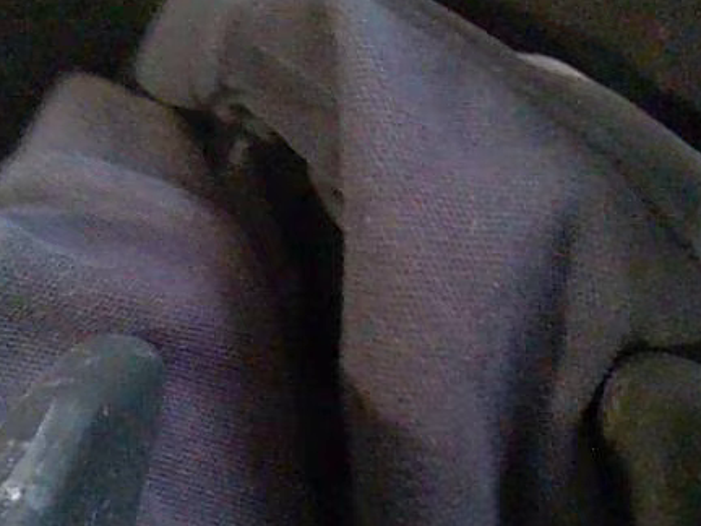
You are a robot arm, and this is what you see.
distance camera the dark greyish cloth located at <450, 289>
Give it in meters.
around 0.085 meters
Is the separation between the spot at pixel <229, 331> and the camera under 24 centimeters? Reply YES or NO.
YES
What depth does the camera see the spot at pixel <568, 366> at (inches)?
around 3.7 inches
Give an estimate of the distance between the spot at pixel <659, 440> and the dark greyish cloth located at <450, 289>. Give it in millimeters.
around 33 millimeters
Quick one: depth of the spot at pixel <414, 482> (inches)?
around 3.3 inches
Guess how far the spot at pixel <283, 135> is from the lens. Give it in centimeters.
around 11.9 centimeters
